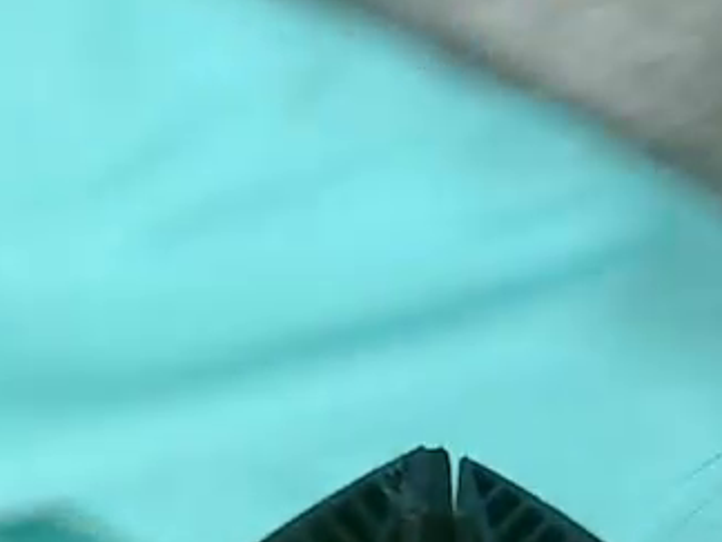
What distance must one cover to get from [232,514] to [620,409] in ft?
0.269

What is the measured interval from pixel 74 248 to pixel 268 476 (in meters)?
0.057

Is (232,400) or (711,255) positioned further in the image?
(232,400)

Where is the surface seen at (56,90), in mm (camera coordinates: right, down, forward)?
(-52, -31, 186)

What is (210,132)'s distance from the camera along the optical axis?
0.605ft

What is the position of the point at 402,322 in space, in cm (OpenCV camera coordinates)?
(0.8, 1.0, 19.1)

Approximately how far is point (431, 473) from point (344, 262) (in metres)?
0.071

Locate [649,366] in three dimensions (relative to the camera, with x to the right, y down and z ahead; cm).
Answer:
(5.5, 1.8, 18.6)

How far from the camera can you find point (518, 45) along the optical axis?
0.172 m

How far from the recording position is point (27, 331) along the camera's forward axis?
20.2cm

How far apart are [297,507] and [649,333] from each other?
0.080 metres

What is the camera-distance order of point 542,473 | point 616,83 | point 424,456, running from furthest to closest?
1. point 542,473
2. point 616,83
3. point 424,456

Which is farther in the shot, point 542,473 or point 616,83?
point 542,473

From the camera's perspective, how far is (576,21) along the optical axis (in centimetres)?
16.9

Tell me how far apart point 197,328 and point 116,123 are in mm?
40

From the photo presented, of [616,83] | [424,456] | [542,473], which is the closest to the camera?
[424,456]

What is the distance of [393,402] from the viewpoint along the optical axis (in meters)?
0.197

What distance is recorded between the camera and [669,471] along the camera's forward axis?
0.633 feet

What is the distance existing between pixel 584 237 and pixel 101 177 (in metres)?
0.087

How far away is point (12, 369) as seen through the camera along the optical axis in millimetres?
205

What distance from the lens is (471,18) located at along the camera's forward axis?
0.171 metres

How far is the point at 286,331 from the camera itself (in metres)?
0.195
